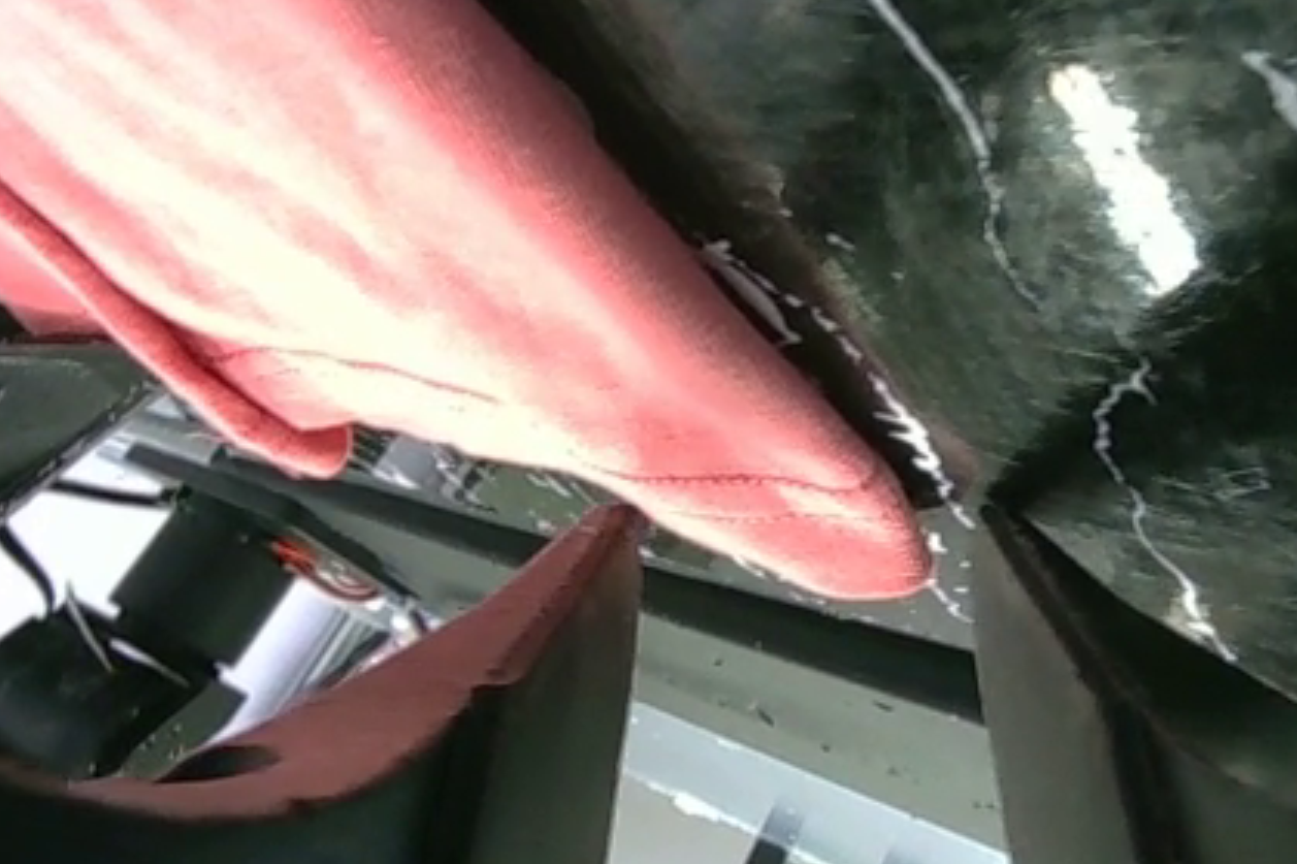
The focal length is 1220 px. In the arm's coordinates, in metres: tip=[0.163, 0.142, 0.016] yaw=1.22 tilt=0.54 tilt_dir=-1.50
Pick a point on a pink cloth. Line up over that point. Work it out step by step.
Pink cloth: at (196, 106)
Where the gripper would land: (812, 509)
Offset right in the image: about -0.076 m
Offset up in the image: about 0.036 m
Image right, in the arm's axes = (cos(yaw), sin(yaw)) = (cos(1.22), sin(1.22)) = (0.344, 0.939)
Image up, in the arm's axes = (-sin(yaw), cos(yaw)) = (-0.939, 0.344)
Move = offset right * image right + offset up * image up = -0.076 * (0.344, 0.939) + 0.036 * (-0.939, 0.344) = (-0.060, -0.059) m
Target = tip + move = (0.163, 0.142) + (-0.060, -0.059) = (0.103, 0.083) m
Length of the move = sqrt((-0.060)^2 + (-0.059)^2) = 0.084 m
Lined up to begin with (within 0.02 m)? 0.084 >= 0.02, so no
